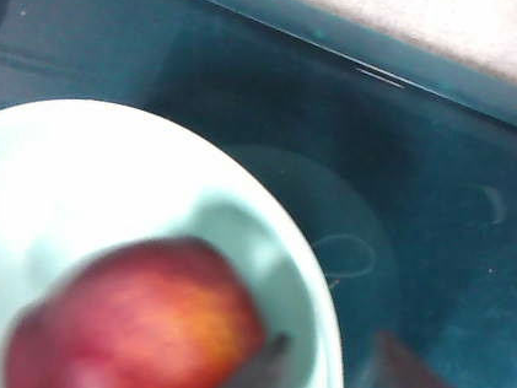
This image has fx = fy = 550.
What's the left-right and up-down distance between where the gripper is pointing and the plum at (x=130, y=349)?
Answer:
Go 42 millimetres left and 6 millimetres up.
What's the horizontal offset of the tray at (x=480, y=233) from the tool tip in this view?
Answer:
Around 41 millimetres right.
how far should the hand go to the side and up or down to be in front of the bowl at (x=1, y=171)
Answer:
Correction is 75 millimetres left and 37 millimetres up.
